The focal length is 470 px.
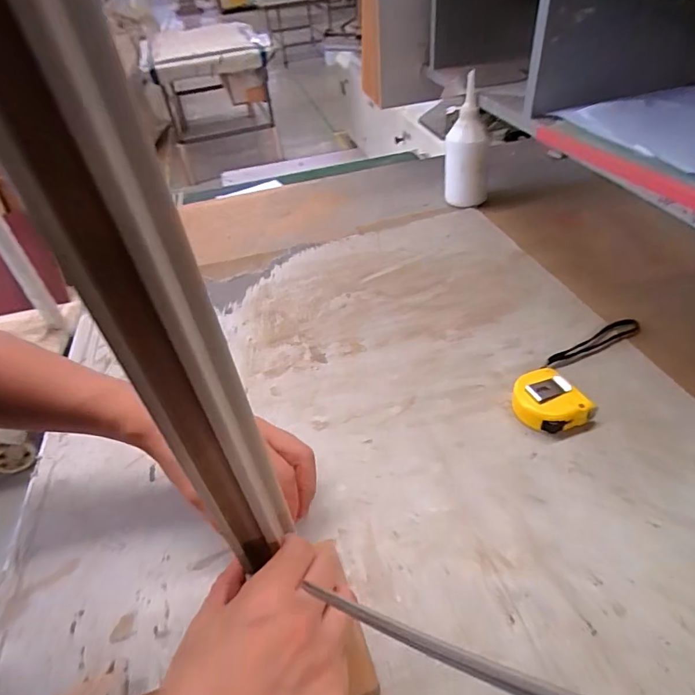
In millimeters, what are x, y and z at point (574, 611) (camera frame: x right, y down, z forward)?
(158, 182, 326)

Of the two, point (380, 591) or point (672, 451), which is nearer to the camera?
point (380, 591)

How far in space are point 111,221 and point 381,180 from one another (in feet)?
2.831

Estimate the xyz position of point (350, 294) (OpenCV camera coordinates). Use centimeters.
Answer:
(0.4, -7.2, 63.0)

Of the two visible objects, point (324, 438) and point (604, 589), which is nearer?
point (604, 589)

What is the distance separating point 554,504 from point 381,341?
9.84 inches

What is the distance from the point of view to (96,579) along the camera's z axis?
37.7 centimetres

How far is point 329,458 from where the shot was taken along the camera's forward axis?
43.5 centimetres

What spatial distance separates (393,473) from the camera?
16.61 inches

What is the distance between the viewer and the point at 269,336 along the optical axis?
575 mm

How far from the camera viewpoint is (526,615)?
328mm

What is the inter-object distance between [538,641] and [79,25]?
39.8 centimetres

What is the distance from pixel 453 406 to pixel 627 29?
0.519 m

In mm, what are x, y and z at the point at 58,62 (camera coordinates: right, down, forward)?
(-73, -72, 117)

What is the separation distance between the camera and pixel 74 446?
0.482 meters

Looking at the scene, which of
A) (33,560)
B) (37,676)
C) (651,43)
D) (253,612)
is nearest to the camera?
(253,612)

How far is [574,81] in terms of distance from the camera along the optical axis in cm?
63.0

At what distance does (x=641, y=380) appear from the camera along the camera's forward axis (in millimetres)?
470

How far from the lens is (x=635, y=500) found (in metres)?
0.379

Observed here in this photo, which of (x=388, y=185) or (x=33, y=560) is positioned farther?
(x=388, y=185)

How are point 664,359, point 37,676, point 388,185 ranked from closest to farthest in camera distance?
point 37,676, point 664,359, point 388,185

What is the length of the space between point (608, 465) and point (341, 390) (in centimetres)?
25.7

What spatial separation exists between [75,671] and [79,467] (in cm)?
18.4
